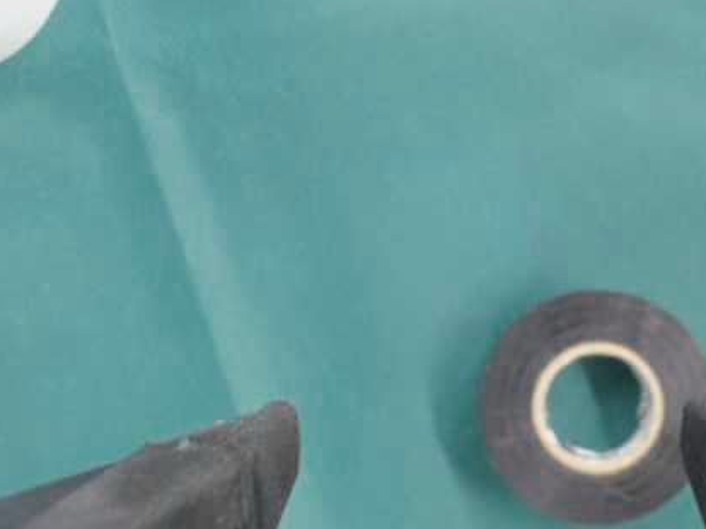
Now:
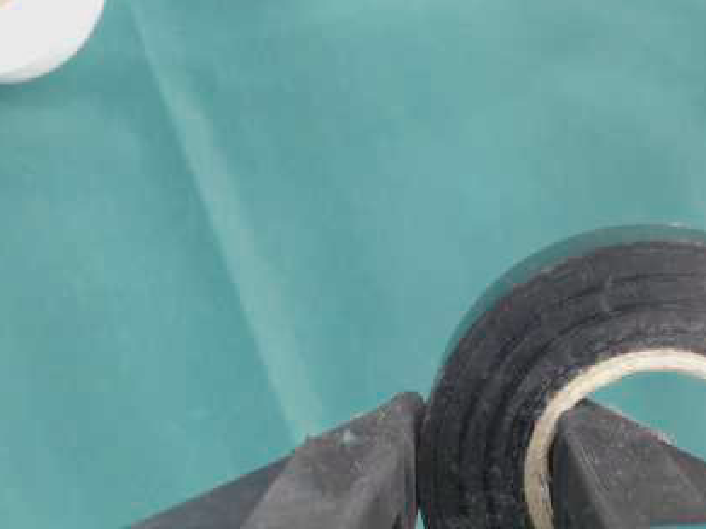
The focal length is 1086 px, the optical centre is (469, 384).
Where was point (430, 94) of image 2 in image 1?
[448, 104]
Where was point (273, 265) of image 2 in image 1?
[254, 300]
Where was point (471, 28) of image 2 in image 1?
[499, 28]
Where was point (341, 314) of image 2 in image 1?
[333, 362]
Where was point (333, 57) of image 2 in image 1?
[334, 56]
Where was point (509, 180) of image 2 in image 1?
[538, 208]
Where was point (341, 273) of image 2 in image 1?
[335, 313]
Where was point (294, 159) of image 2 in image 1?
[283, 176]
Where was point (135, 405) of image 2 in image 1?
[81, 463]
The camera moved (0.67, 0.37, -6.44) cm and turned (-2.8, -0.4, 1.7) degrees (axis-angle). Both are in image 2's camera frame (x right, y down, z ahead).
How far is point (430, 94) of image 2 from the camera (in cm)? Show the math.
Match in image 1: (448, 104)
Lens distortion: small
Corrected for the turn = (448, 104) rotated by (2.8, 0.4, -1.7) degrees = (446, 47)
Shift in y = 47 - 94 = -47 px
Pixels from centre = 47 - 384 = -337 px
Depth = (focal length · move down - pixels from centre · move ahead) / shift = (1086 · 0.37 - (-337) · (-6.44)) / (-47) = (401.82 - 2170.28) / (-47) = -1768.46 / (-47) = 37.6 cm
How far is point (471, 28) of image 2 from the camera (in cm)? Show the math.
Match in image 1: (499, 28)
Lens distortion: small
Corrected for the turn = (499, 28) rotated by (2.8, 0.4, -1.7) degrees = (496, -33)
Shift in y = -33 - 28 = -61 px
Pixels from centre = -33 - 384 = -417 px
Depth = (focal length · move down - pixels from centre · move ahead) / shift = (1086 · 0.37 - (-417) · (-6.44)) / (-61) = (401.82 - 2685.48) / (-61) = -2283.66 / (-61) = 37.4 cm
